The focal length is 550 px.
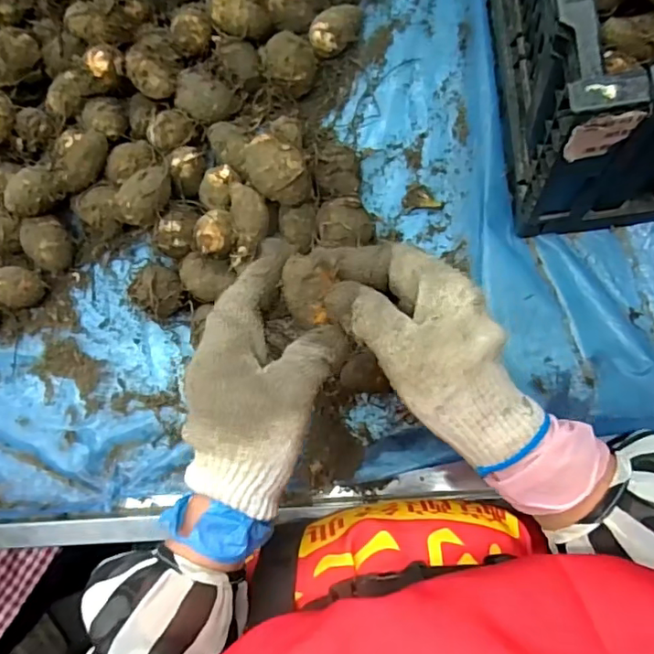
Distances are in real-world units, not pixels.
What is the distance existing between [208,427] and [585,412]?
308mm

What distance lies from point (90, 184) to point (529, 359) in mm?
392

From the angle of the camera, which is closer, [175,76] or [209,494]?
[209,494]

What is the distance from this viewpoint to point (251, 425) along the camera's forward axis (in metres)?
0.293

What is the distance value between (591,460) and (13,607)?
0.537m

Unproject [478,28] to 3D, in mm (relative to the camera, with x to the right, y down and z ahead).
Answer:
(129, -253, 464)

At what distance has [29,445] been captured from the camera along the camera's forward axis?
471 millimetres

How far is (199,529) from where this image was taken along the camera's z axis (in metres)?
0.283

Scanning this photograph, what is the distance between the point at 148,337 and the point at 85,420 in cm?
8.9

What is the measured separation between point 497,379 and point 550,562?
0.305 feet

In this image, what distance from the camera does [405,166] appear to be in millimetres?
474

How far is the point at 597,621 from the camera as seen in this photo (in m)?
0.213

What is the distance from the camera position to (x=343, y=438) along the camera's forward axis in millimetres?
448

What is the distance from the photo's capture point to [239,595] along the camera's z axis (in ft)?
1.029

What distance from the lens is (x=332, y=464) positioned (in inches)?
17.49

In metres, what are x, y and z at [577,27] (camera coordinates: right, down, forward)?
(0.112, -0.134, 0.244)

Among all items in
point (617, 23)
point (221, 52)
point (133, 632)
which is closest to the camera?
point (133, 632)

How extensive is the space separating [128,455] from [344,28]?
0.404 meters

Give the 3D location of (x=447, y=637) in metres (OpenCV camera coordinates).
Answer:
(0.045, 0.115, 0.202)

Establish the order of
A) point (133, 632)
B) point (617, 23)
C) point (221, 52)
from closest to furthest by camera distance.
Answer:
point (133, 632)
point (617, 23)
point (221, 52)

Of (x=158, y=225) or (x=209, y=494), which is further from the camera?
(x=158, y=225)

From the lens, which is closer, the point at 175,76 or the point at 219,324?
the point at 219,324

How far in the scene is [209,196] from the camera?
45.1 cm
